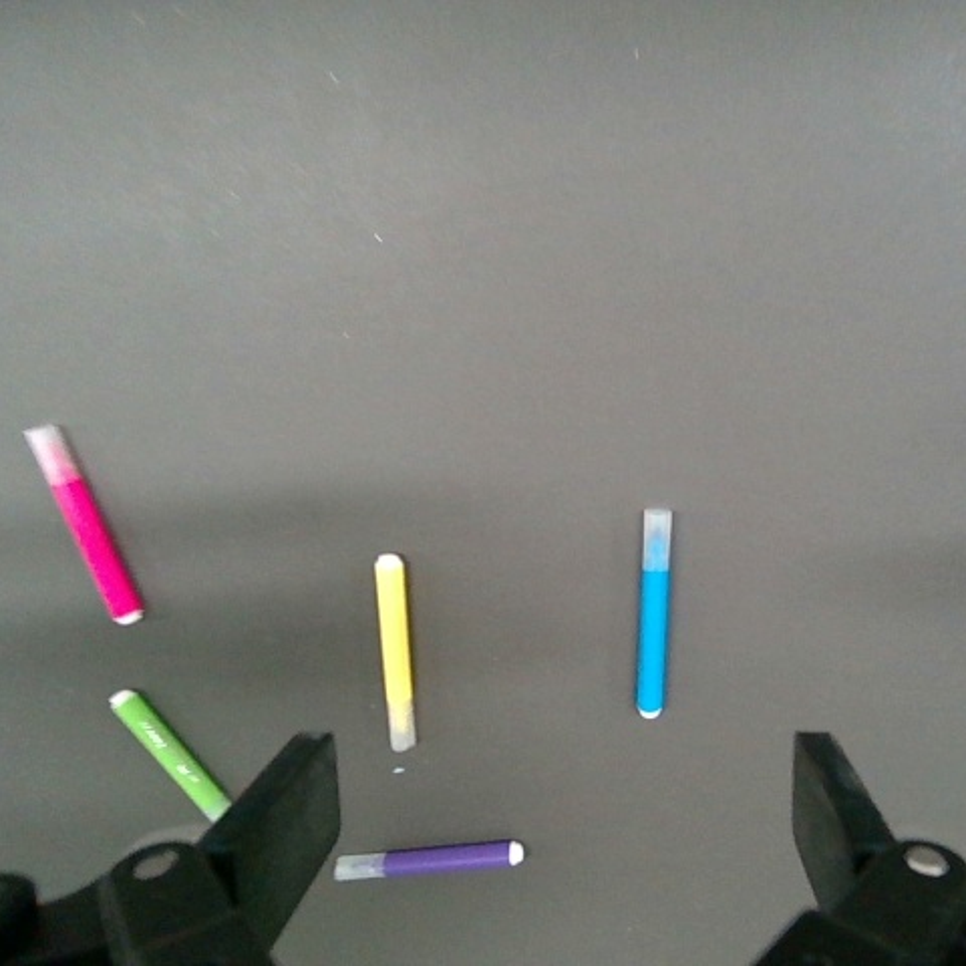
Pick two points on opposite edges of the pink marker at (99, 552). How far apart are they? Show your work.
True size ~ 13.3 cm
Edges: (40, 427), (133, 623)
Size in pixels = sqrt((133 - 40)**2 + (623 - 427)**2) = 217 px
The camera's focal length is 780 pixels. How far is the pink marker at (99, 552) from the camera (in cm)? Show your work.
Distance from the camera = focal length * true size / size in pixels = 780 * 13.3 / 217 = 47.8 cm
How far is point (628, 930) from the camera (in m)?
0.54
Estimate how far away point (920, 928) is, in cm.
9.2
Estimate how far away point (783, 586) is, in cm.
46.1
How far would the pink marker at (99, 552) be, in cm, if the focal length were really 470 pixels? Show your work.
Distance from the camera = focal length * true size / size in pixels = 470 * 13.3 / 217 = 28.8 cm
